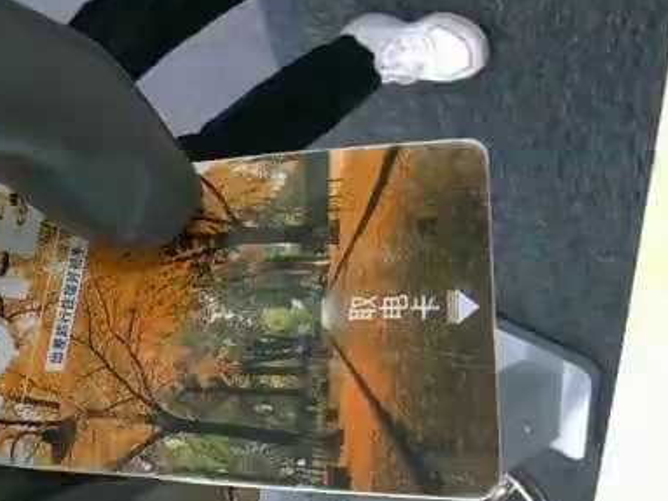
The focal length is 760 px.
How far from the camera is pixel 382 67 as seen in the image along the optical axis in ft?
4.40

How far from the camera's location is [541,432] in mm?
1537

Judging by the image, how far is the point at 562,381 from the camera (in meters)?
1.52

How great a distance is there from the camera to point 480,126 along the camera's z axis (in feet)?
4.54

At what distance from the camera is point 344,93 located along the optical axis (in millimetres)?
1290

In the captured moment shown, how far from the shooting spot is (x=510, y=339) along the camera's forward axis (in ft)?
5.17
